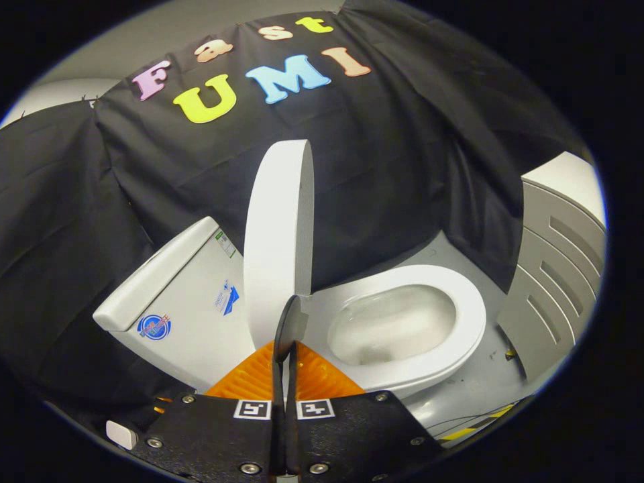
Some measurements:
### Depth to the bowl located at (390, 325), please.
about 48.3 cm

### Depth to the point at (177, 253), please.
about 32.7 cm

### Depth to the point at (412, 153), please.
about 109.5 cm

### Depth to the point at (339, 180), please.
about 107.2 cm

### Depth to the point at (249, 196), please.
about 100.2 cm

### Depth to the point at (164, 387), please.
about 63.3 cm

